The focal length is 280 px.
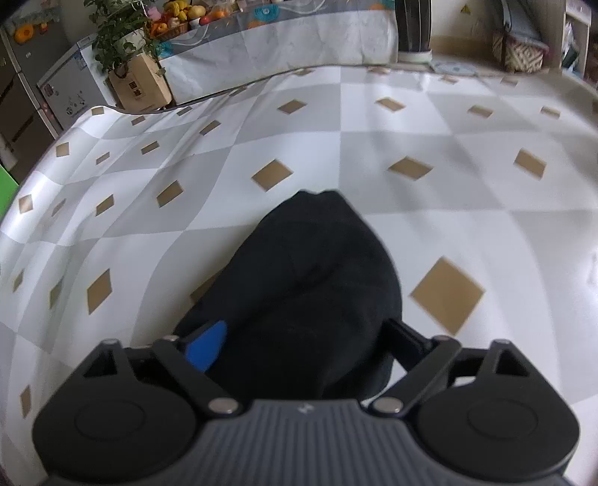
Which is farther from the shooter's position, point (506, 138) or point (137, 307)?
point (506, 138)

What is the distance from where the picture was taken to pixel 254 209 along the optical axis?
0.998ft

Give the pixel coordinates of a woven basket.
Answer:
(521, 52)

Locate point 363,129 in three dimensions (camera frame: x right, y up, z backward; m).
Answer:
(0.084, 0.189, -0.372)

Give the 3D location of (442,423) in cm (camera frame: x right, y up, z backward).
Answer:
(2.9, -3.5, -4.7)

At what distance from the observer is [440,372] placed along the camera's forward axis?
0.227 ft

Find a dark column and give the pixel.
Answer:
(413, 26)

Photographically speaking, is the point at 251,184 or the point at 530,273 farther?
the point at 251,184

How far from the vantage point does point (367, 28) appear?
3.169 ft

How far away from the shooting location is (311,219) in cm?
19.9

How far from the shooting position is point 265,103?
471 millimetres

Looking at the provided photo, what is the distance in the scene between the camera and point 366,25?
95.3 centimetres

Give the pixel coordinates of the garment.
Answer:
[310,283]

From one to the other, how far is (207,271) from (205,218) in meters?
0.10

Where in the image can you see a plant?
[113,42]

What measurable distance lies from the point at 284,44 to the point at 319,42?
0.552 feet

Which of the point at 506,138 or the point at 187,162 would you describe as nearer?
the point at 506,138

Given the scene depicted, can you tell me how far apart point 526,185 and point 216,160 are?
42.9cm

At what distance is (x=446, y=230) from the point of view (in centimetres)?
21.1

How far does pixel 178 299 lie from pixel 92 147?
0.70 m

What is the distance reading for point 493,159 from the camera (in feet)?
0.93
